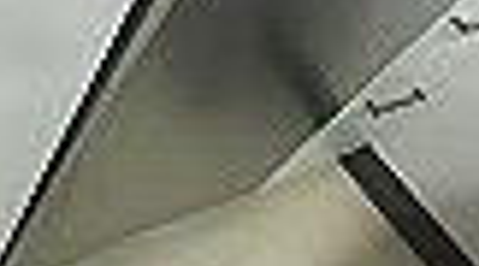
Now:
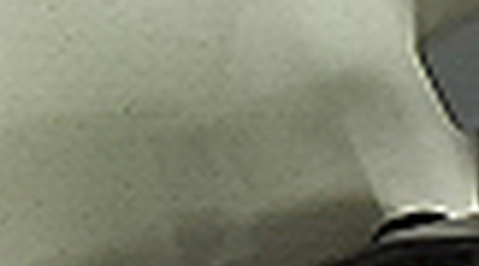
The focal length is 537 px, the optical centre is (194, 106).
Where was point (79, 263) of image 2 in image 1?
out of view
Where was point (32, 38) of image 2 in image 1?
out of view
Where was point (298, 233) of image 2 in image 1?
out of view
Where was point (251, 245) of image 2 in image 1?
out of view
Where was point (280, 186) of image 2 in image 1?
out of view
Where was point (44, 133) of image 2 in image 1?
out of view
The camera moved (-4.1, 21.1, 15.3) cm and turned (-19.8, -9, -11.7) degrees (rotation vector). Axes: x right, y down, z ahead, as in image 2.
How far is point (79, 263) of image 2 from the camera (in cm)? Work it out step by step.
Same point in image 1: out of view, so can't triangulate
Estimated depth ≈ 61.0 cm
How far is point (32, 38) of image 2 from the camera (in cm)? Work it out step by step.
Same point in image 1: out of view, so can't triangulate
Estimated depth ≈ 67.9 cm
